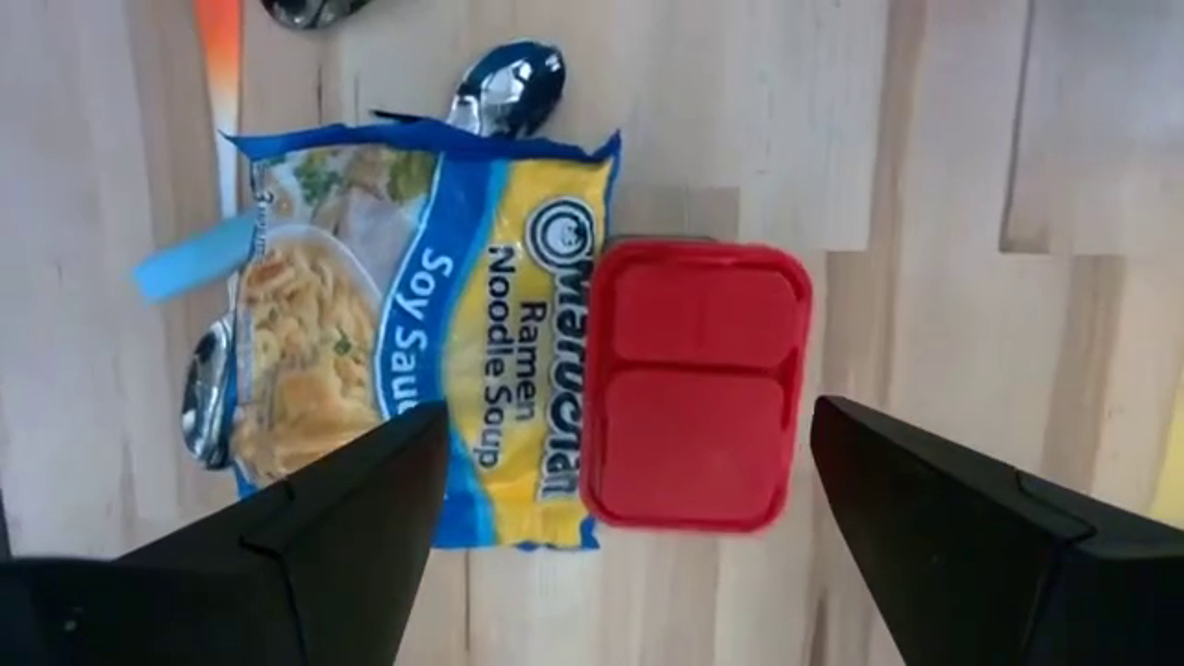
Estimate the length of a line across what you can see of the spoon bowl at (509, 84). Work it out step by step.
Actual span: about 3.0 cm
Edge pixels: (467, 74), (555, 103)
Apparent span = sqrt((555 - 467)^2 + (103 - 74)^2) = 93 px
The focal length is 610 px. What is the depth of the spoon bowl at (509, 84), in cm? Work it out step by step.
Depth = focal length * actual span / apparent span = 610 * 3.0 / 93 = 19.7 cm
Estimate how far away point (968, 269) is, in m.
0.203
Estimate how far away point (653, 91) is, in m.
0.197
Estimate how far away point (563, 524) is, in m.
0.189
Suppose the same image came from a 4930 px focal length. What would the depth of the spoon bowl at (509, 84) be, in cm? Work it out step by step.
Depth = focal length * actual span / apparent span = 4930 * 3.0 / 93 = 159.0 cm
